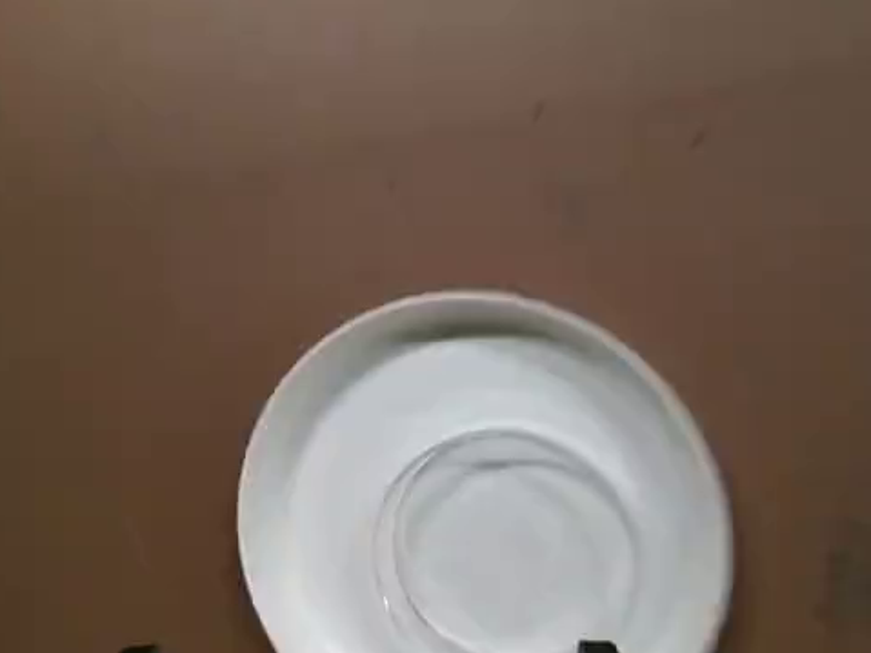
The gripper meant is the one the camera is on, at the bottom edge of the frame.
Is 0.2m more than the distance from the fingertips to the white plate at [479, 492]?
Yes.

